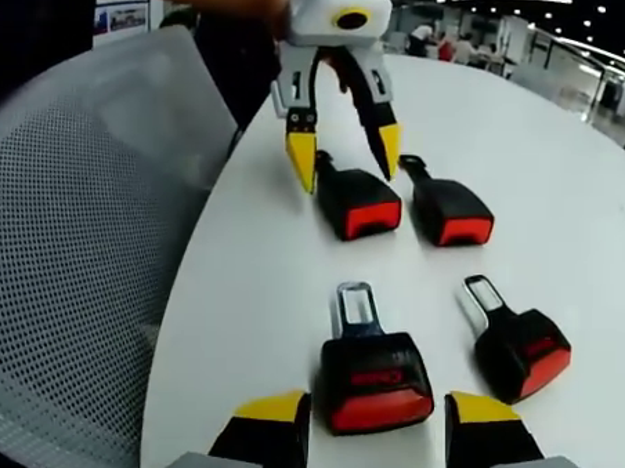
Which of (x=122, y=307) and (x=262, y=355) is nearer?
(x=262, y=355)

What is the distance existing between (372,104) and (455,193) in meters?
0.105

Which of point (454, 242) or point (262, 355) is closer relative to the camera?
point (262, 355)

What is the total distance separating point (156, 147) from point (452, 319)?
1.026 ft

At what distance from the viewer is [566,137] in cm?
49.8

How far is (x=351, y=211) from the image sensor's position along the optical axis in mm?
207

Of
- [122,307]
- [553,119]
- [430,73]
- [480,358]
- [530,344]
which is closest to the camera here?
[530,344]

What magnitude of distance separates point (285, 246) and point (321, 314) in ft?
0.220

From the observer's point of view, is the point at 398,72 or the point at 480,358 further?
the point at 398,72

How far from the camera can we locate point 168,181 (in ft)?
0.911

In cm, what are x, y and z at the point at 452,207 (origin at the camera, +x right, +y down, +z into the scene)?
(10.6, -2.1, 20.5)

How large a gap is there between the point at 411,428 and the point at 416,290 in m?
0.094

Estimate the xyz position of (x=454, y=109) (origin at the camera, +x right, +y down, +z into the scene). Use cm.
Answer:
(28.2, -26.6, 52.0)

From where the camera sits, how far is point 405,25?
460.1cm

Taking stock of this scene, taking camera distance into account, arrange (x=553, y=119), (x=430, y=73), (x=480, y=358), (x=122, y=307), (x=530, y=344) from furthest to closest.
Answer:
(x=430, y=73) → (x=553, y=119) → (x=122, y=307) → (x=480, y=358) → (x=530, y=344)

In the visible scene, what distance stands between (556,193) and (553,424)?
1.022ft

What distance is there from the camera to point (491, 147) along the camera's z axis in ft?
1.250

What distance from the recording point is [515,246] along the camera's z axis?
8.41 inches

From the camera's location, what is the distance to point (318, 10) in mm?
165

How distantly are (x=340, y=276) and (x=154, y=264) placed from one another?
0.160m

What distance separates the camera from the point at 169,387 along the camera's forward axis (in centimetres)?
14.1

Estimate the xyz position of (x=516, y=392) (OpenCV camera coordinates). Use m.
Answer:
(0.102, 0.082, 0.107)

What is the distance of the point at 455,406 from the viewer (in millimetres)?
82
